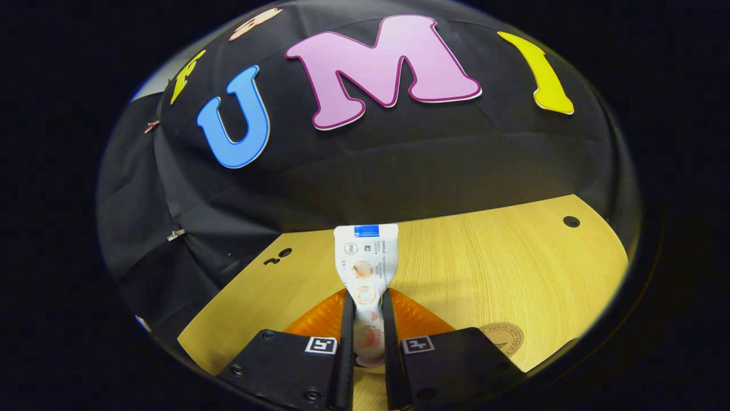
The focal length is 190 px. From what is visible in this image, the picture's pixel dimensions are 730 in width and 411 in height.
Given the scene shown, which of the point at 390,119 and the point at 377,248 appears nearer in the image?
the point at 377,248

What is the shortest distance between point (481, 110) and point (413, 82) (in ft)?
0.512

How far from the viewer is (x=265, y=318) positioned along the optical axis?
0.292 m

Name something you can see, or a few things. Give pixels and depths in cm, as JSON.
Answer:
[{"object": "toothpaste", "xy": [365, 268], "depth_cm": 12.4}]

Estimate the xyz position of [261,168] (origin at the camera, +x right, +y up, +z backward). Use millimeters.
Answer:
(-308, 143, -468)

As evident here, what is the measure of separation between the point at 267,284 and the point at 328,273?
19.7cm

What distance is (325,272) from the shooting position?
1.325 ft

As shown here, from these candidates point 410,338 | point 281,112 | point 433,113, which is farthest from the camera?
point 281,112

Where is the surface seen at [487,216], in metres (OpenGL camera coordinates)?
(0.312, -0.017, -0.392)

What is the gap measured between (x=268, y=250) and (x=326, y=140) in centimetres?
48.8

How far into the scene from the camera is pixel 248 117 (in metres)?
0.352

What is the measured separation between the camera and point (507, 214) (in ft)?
1.194

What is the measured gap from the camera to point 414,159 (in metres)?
0.386

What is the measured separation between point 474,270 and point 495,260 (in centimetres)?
5.1

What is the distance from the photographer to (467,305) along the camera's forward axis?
0.212 metres

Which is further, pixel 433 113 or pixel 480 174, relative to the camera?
pixel 480 174

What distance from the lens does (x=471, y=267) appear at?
280mm

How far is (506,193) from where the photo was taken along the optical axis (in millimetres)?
380
